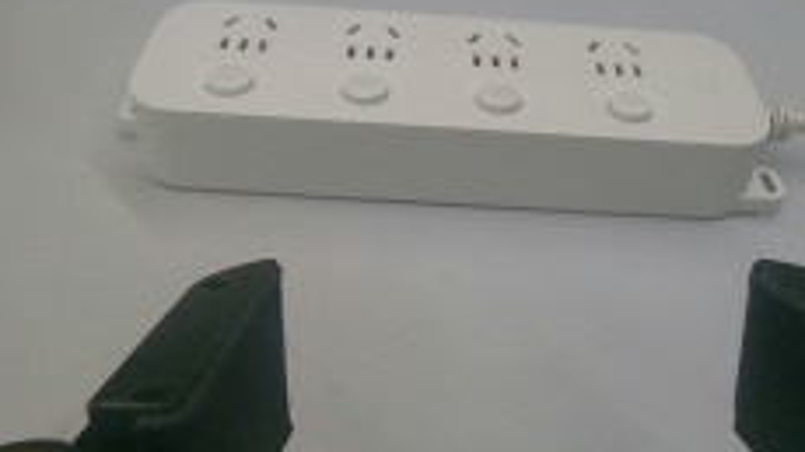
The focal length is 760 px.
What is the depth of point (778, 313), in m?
0.089
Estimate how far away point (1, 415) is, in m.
0.185
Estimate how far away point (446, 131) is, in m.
0.229
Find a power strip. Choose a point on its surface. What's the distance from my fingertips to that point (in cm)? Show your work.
Where the fingertips would meet: at (489, 306), depth ≈ 11.2 cm
Power strip: at (292, 99), depth ≈ 23.1 cm
Ahead = object depth - fingertip depth = 23.1 - 11.2 = 11.9 cm
Right of the fingertips ≈ -5.0 cm
Down from the fingertips ≈ -5.6 cm
Straight-line distance = sqrt(ahead^2 + right^2 + down^2) = sqrt(11.9^2 + (-5.0)^2 + (-5.6)^2) = 14.1 cm
